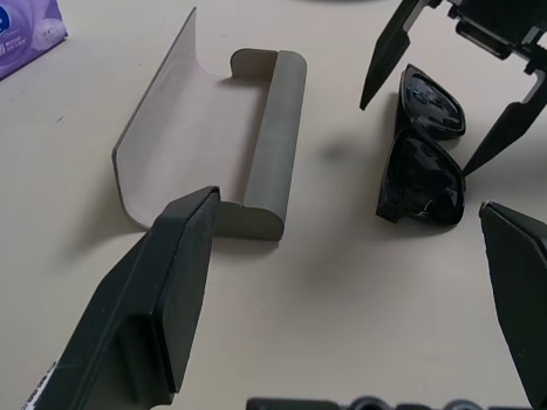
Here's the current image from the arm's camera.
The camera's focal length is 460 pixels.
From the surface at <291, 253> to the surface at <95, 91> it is 202mm.
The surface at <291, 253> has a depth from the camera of 249mm.
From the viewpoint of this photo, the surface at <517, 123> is 254mm away.
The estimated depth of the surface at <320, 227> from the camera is 261mm.
